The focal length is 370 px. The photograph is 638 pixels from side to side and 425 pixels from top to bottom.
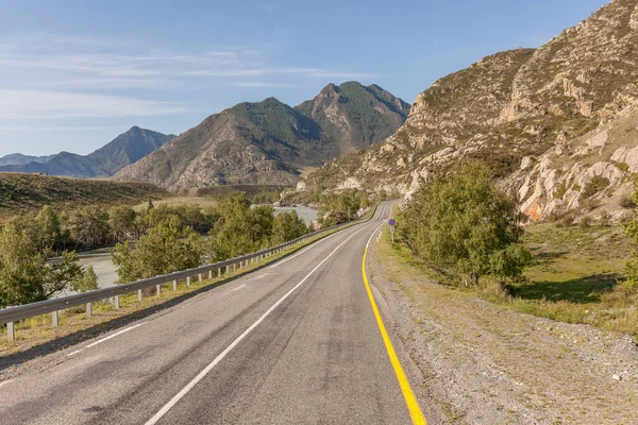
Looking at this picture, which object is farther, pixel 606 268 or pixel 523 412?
pixel 606 268

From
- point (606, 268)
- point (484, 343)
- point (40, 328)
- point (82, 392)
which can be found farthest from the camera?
point (606, 268)

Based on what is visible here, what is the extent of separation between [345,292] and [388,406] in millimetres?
10140

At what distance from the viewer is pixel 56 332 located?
33.5 feet

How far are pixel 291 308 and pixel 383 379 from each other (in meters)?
6.41

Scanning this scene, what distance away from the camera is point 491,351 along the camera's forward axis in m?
7.31

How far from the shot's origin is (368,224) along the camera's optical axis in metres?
77.6

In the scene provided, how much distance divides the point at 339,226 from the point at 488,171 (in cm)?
4825

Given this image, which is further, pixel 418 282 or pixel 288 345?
pixel 418 282

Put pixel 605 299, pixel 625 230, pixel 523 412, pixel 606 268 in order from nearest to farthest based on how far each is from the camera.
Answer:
pixel 523 412 → pixel 625 230 → pixel 605 299 → pixel 606 268

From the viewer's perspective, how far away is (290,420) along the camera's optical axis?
5.05 meters

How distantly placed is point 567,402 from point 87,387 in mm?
7474

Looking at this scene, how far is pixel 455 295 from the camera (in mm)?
13508

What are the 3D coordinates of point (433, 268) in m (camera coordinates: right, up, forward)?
(8.39, -4.10, 27.22)

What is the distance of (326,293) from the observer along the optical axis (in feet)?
50.2

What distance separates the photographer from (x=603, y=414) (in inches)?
183

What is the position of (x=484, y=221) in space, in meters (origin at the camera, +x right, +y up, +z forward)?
(10.19, -0.56, 22.86)

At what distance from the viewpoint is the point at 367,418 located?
506 cm

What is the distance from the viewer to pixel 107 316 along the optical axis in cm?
1219

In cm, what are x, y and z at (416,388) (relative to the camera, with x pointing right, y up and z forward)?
(158, -285, 600)

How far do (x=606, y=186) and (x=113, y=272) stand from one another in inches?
2740

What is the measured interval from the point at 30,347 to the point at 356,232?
52.2 m

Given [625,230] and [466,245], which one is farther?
[466,245]
